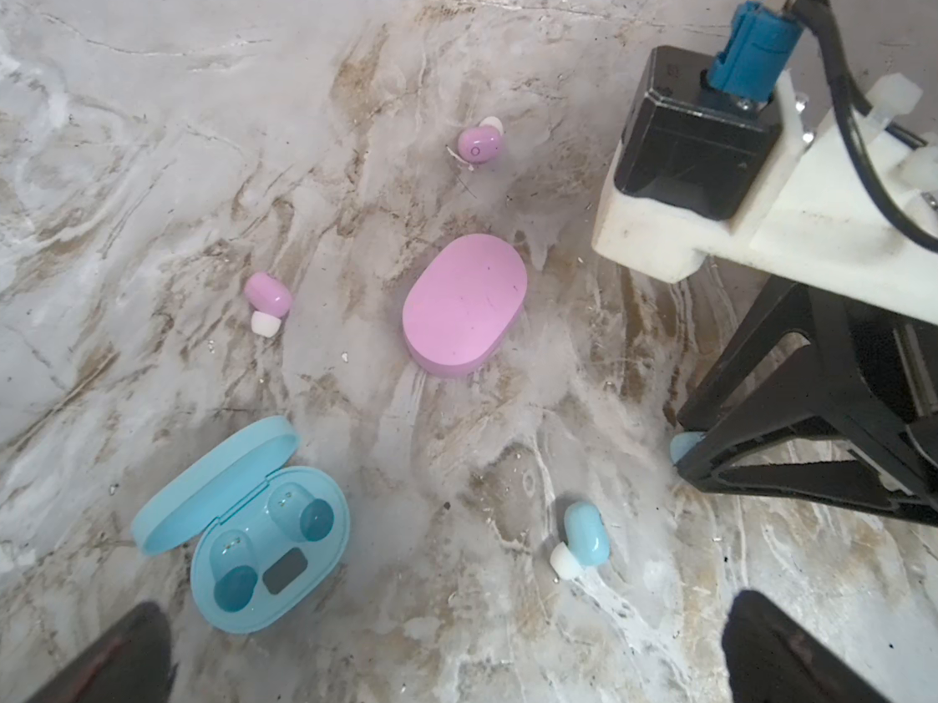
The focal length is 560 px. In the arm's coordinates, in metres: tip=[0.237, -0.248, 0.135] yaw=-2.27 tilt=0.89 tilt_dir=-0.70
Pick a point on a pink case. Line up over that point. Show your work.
Pink case: pixel (463, 303)
Going straight down, the gripper lands at: (438, 611)
Gap right in the image ≈ 0.011 m
Gap up in the image ≈ 0.105 m
Image right, in the arm's axes = (cos(yaw), sin(yaw)) = (cos(-2.27), sin(-2.27)) = (-0.644, -0.765)
Image up, in the arm's axes = (-sin(yaw), cos(yaw)) = (0.765, -0.644)
Move = gap right × image right + gap up × image up = 0.011 × (-0.644, -0.765) + 0.105 × (0.765, -0.644) = (0.073, -0.076) m
New position = tip + move = (0.237, -0.248) + (0.073, -0.076) = (0.310, -0.324) m
Length of the move = √(0.073² + (-0.076)²) = 0.105 m
Lined up already (within 0.02 m)? 0.105 ≥ 0.02, so no
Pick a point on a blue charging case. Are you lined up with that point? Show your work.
Blue charging case: pixel (268, 515)
Going straight down, the gripper lands at: (438, 611)
Gap right in the image ≈ -0.061 m
Gap up in the image ≈ 0.031 m
Image right, in the arm's axes = (cos(yaw), sin(yaw)) = (cos(-2.27), sin(-2.27)) = (-0.644, -0.765)
Image up, in the arm's axes = (-sin(yaw), cos(yaw)) = (0.765, -0.644)
Move = gap right × image right + gap up × image up = -0.061 × (-0.644, -0.765) + 0.031 × (0.765, -0.644) = (0.063, 0.027) m
New position = tip + move = (0.237, -0.248) + (0.063, 0.027) = (0.300, -0.221) m
Length of the move = √(0.063² + 0.027²) = 0.069 m
Lined up (within 0.02 m)? 0.069 ≥ 0.02, so no
